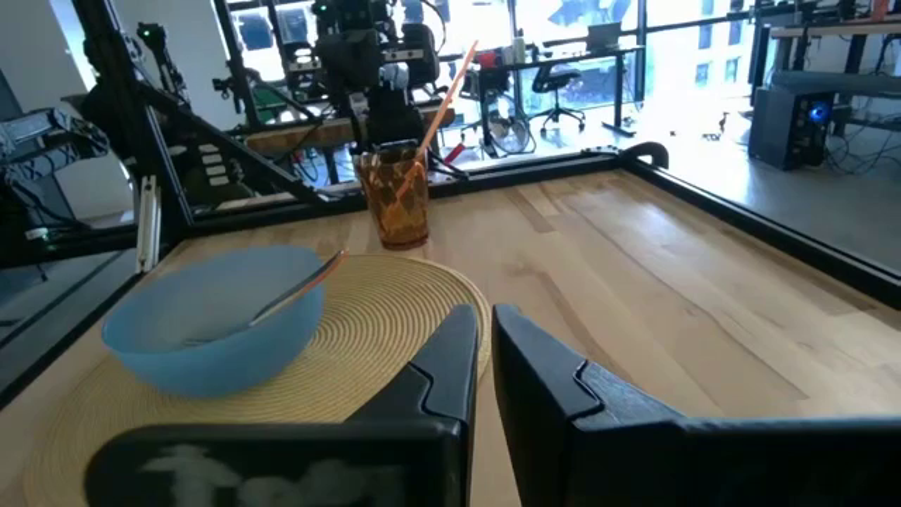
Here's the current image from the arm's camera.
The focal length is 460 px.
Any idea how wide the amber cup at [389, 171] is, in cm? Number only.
7.6
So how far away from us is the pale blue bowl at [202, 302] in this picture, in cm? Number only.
42.7
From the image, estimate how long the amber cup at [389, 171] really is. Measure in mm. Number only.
119
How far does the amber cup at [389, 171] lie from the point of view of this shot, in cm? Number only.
52.9
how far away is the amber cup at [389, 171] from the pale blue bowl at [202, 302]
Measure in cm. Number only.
23.7
